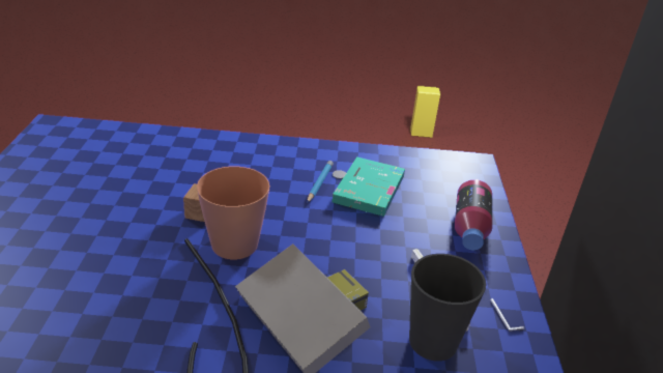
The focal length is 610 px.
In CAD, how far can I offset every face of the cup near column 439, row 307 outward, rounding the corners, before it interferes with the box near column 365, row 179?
23 cm
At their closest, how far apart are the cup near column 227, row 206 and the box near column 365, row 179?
15 cm
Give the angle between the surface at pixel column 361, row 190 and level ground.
0°
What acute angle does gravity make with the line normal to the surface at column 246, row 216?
82°
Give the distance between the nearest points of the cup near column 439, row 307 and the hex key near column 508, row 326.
7 cm
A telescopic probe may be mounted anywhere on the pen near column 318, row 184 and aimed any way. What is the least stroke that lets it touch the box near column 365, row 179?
3 cm
